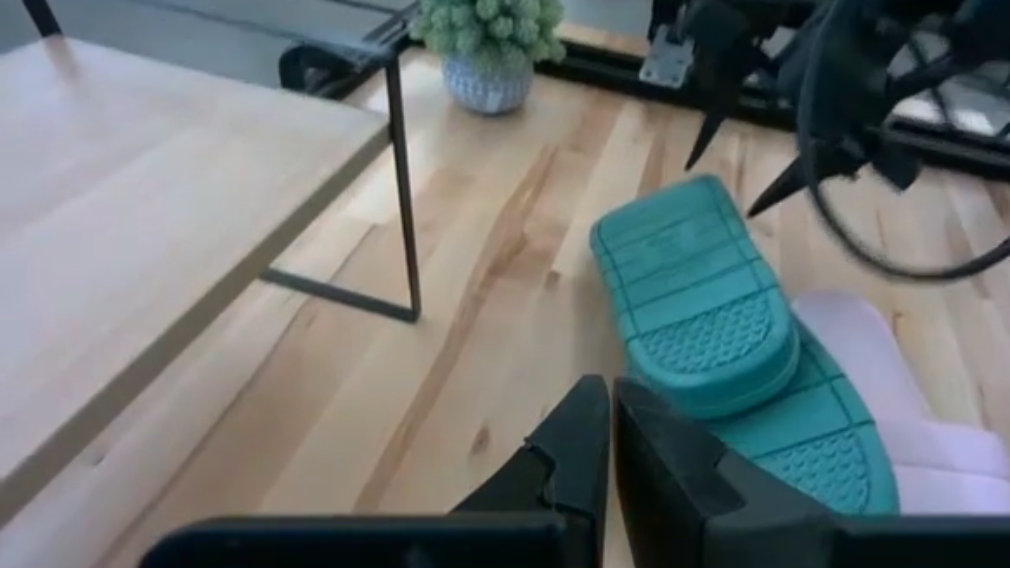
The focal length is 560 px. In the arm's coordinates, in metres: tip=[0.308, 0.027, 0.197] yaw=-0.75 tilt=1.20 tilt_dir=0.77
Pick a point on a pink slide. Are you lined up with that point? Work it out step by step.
Pink slide: pixel (953, 466)
Spot straight below the gripper: below the image
Gap right in the image ≈ 0.213 m
Gap up in the image ≈ 0.090 m
Image right, in the arm's axes = (cos(yaw), sin(yaw)) = (cos(-0.75), sin(-0.75)) = (0.732, -0.682)
Image up, in the arm's axes = (-sin(yaw), cos(yaw)) = (0.682, 0.732)
Move = gap right × image right + gap up × image up = 0.213 × (0.732, -0.682) + 0.090 × (0.682, 0.732) = (0.217, -0.079) m
New position = tip + move = (0.308, 0.027) + (0.217, -0.079) = (0.525, -0.052) m
Length of the move = √(0.217² + (-0.079)²) = 0.231 m
Lined up (within 0.02 m)? 0.231 ≥ 0.02, so no
